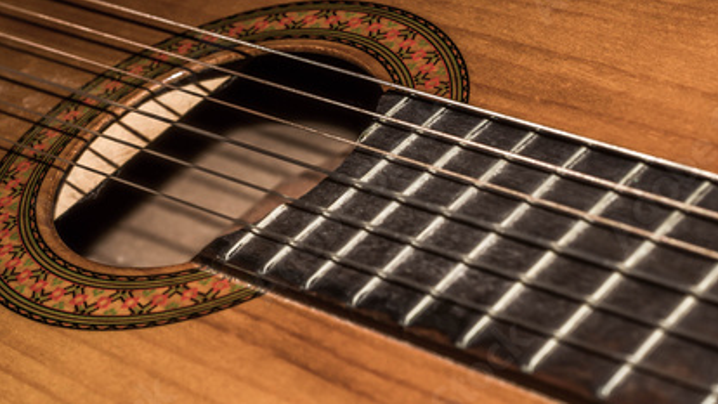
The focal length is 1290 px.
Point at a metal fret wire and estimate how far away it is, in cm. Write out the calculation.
Position in the image: (602, 286)
Endpoints: (531, 371), (639, 163)
Apparent size = √((639 − 531)² + (371 − 163)²) = 234 px
Real size ≈ 4.8 cm
Distance from the camera = focal length × real size / apparent size = 1290 × 4.8 / 234 = 26.5 cm
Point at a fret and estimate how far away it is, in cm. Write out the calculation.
Position in the image: (510, 221)
Endpoints: (463, 347), (581, 146)
Apparent size = √((581 − 463)² + (347 − 146)²) = 233 px
Real size ≈ 4.9 cm
Distance from the camera = focal length × real size / apparent size = 1290 × 4.9 / 233 = 27.1 cm
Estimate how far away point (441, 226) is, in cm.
28.5
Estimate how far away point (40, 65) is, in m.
0.37
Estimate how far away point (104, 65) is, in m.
0.36
